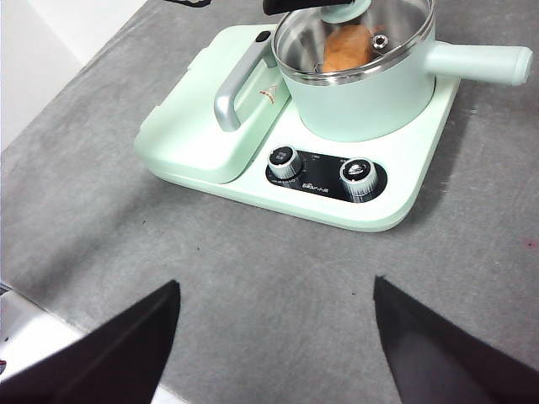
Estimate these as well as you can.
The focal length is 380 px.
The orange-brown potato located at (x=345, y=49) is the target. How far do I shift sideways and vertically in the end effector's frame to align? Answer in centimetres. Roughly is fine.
You'd move 7 centimetres right and 8 centimetres up.
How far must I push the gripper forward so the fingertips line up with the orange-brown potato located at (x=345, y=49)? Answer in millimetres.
284 millimetres more.
